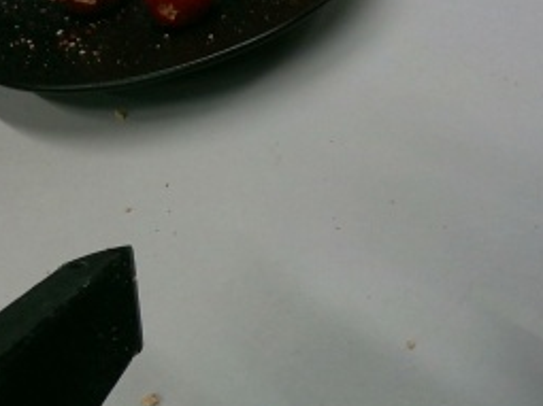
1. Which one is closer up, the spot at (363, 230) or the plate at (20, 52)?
the spot at (363, 230)
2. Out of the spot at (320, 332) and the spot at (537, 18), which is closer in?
the spot at (320, 332)
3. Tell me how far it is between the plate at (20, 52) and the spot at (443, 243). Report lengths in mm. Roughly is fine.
approximately 194 mm
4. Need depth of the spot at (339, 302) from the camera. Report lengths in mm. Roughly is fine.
approximately 126 mm
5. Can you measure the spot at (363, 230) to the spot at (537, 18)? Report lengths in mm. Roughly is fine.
approximately 125 mm
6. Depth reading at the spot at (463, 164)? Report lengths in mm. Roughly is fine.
approximately 145 mm
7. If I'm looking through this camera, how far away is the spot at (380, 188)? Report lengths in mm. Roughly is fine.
approximately 147 mm
